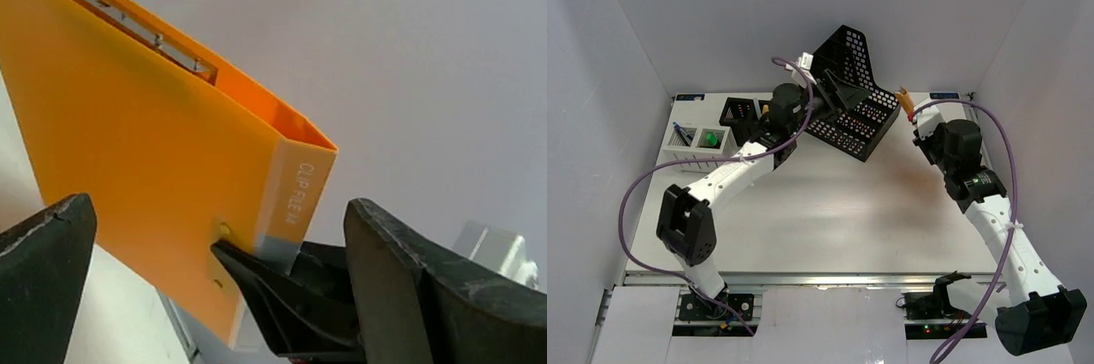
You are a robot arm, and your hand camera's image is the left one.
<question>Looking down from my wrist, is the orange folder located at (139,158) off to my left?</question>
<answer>Yes.</answer>
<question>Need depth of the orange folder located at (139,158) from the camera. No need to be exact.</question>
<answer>33cm.</answer>
